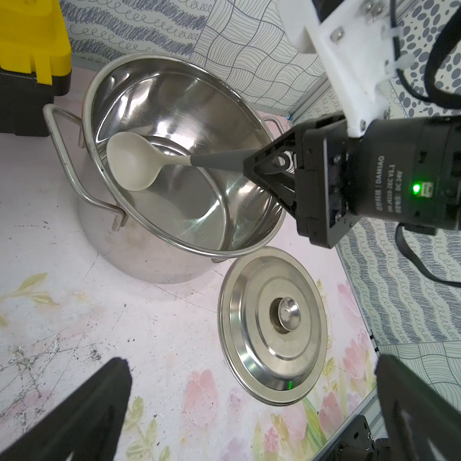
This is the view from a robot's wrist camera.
how far to the spoon from the fingertips
Use millimetres. -> 348
Tell me the gap between the fingertips and the pot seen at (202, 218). Use millimetres. -> 399
Left or right of the gripper: the lid seen at (271, 306)? -> right
Suppose you drive the end effector forward by 500 mm. Would you still come up short of the lid seen at (271, 306)? -> No.
